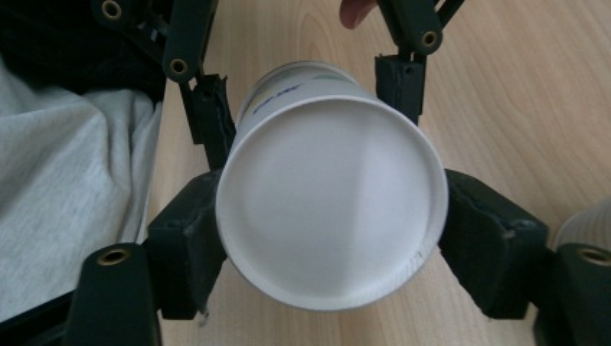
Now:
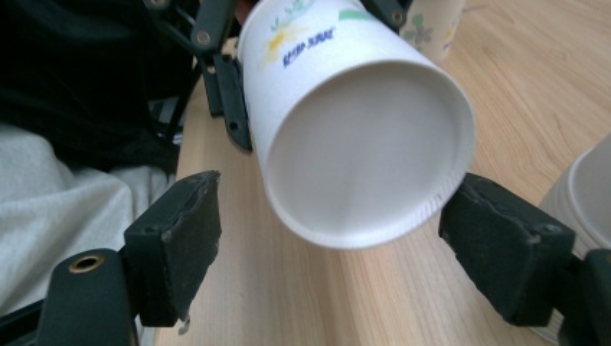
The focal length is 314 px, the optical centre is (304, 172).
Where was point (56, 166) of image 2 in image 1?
[7, 81]
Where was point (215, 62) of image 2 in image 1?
moved
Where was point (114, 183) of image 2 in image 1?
[84, 109]
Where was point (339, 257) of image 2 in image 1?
hidden
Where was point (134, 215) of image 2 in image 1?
[109, 150]
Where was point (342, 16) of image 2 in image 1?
moved
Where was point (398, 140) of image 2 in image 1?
moved
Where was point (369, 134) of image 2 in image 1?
moved
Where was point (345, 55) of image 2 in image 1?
moved
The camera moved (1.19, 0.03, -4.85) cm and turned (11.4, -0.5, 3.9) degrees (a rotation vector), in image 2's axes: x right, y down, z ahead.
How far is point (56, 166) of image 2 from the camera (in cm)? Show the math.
In image 1: (7, 81)
Lens distortion: small
With the camera's turn undone = (7, 81) rotated by (-11.4, 0.5, -3.9) degrees = (18, 166)
Disparity in x = 18 - 56 = -38 px
Pixels from centre = 18 - 304 = -286 px
Depth = (focal length * move right - pixels from centre * move ahead) / disparity = (314 * 1.19 - (-286) * (-4.85)) / (-38) = (373.66 - 1387.1) / (-38) = -1013.44 / (-38) = 26.7 cm
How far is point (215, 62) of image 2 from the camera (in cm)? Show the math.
In image 1: it moved, so can't triangulate
Depth: about 12.6 cm
